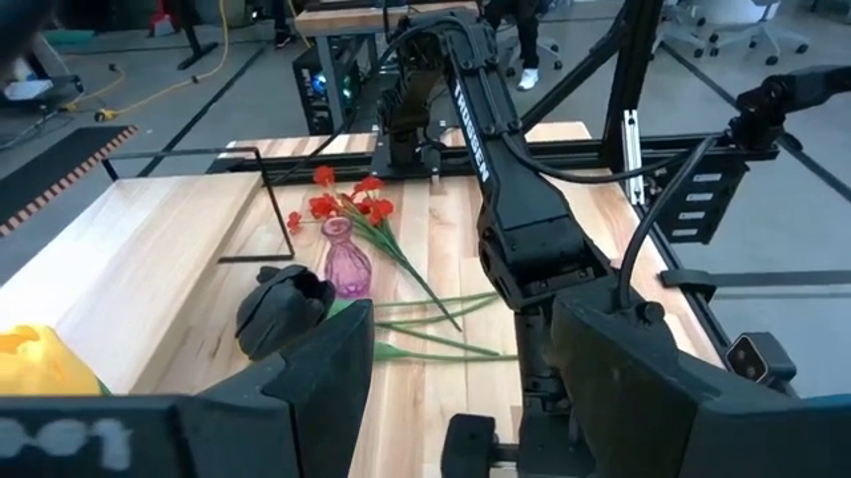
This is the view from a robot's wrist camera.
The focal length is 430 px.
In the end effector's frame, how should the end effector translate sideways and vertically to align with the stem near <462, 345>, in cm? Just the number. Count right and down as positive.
(2.8, 22.6)
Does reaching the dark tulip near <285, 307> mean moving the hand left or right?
left
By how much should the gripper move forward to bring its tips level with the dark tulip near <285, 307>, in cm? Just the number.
4.8
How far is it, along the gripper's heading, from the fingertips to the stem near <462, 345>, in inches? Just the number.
13.0
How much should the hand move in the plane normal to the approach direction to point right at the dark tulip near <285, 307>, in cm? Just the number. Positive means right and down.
(-6.4, 2.3)
